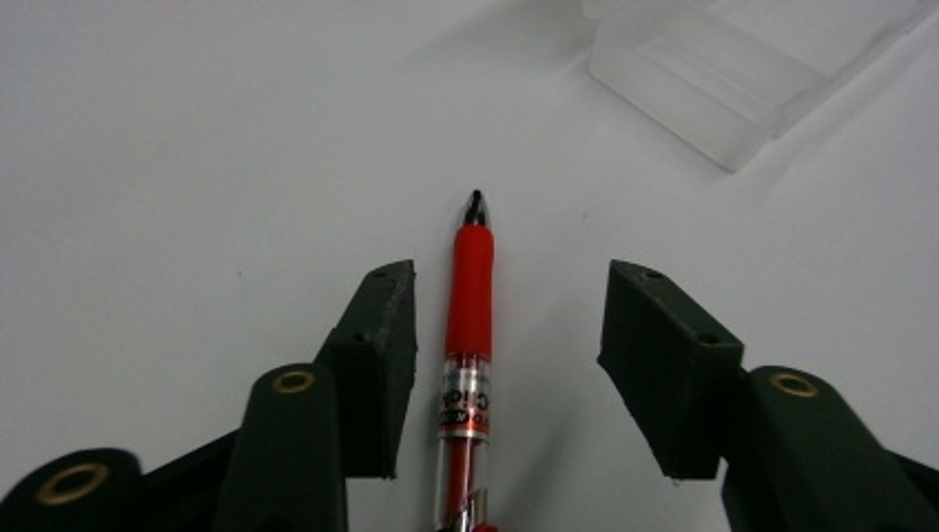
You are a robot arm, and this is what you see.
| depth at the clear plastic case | 19.5 cm. |
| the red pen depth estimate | 11.3 cm. |
